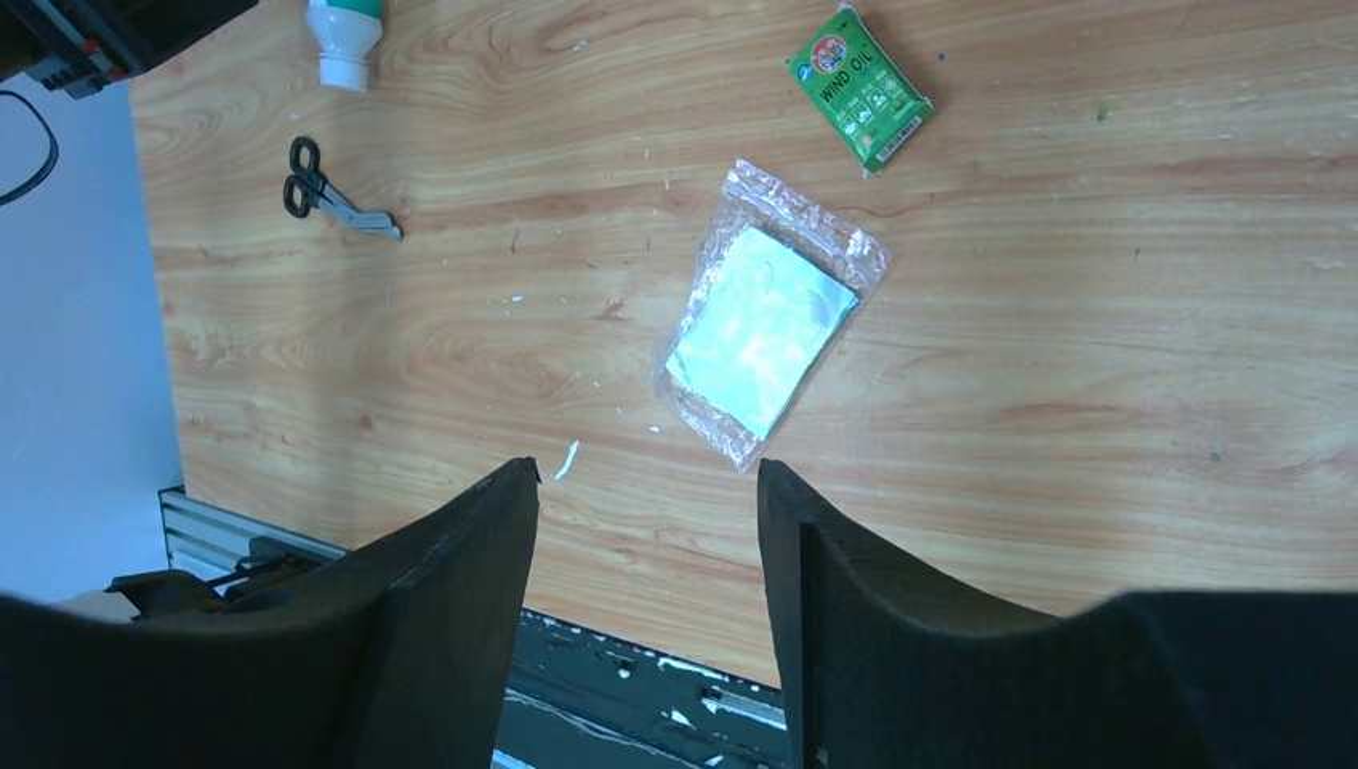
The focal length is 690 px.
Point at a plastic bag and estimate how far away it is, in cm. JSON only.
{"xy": [790, 271], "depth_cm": 32.7}
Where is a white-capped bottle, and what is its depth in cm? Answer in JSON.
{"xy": [356, 32], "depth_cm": 44.2}
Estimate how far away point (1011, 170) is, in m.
0.277
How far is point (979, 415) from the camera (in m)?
0.297
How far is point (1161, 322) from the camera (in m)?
0.257
